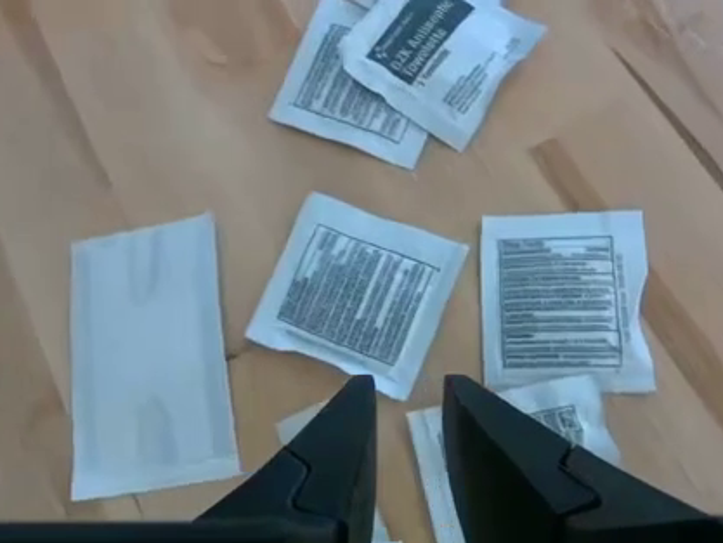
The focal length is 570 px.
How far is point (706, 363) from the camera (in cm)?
16.5
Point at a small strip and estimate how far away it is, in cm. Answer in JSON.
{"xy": [427, 477], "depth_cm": 16.7}
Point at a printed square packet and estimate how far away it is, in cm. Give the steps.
Location: (368, 295)
Edges: (278, 260), (439, 325)
Size in the image = √((439 − 278)² + (325 − 260)²) = 174 px
True size ≈ 5.6 cm
Distance = focal length × true size ÷ size in the image = 570 × 5.6 ÷ 174 = 18.3 cm
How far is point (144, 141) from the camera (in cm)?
20.5
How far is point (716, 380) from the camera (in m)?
0.163
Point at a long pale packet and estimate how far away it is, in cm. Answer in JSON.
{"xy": [149, 354], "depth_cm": 18.8}
